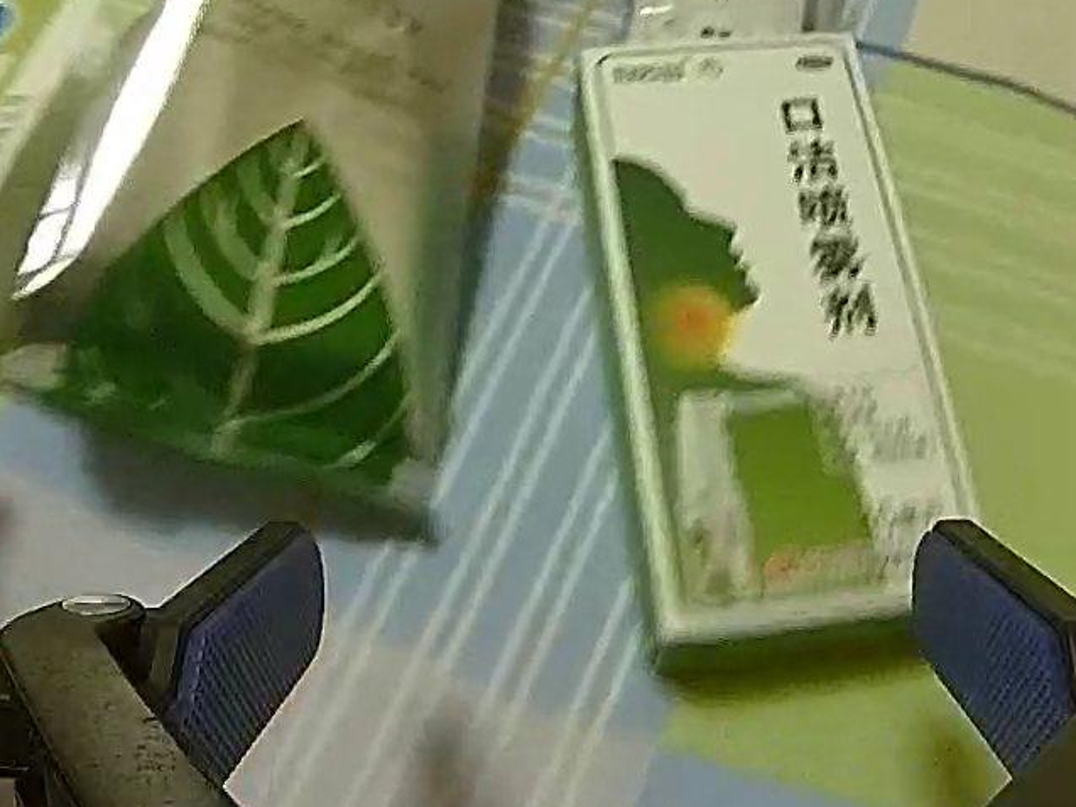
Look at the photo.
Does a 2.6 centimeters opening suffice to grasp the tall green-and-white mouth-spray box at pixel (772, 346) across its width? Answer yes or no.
No.
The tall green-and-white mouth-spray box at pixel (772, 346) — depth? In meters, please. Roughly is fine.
0.21 meters.
